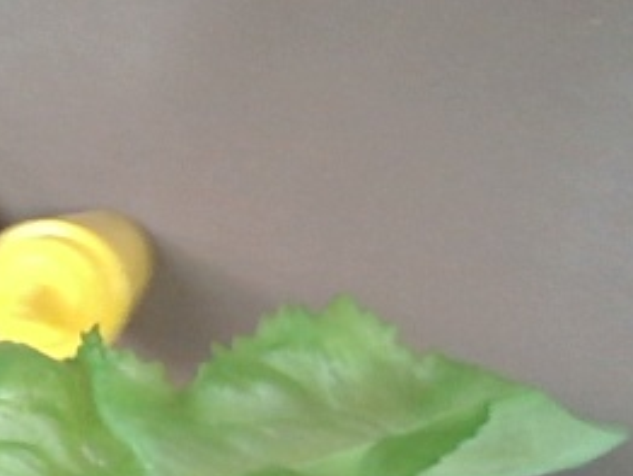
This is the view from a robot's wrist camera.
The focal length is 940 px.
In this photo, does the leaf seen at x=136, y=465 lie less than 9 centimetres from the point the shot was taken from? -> No.
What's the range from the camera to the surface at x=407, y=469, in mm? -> Roughly 157 millimetres.
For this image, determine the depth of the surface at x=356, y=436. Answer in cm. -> Approximately 17.2 centimetres.
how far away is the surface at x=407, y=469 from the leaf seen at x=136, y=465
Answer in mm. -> Best guess: 48 millimetres.
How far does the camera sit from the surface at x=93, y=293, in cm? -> Estimated at 29.4 centimetres.
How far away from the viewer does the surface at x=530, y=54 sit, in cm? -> It's 42.6 centimetres away.
